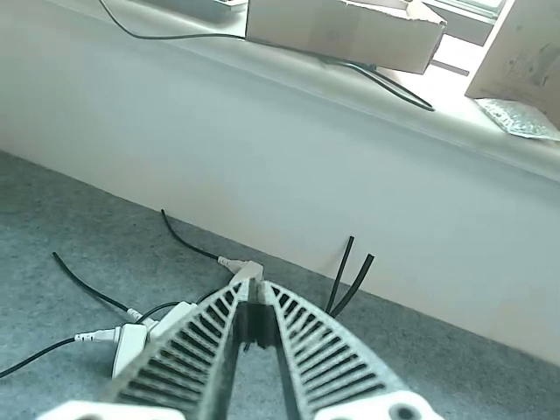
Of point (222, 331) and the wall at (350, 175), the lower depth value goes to point (222, 331).
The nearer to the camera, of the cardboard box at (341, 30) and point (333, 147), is the cardboard box at (341, 30).
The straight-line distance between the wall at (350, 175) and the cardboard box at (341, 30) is 152 mm.
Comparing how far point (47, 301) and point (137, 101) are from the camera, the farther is point (137, 101).
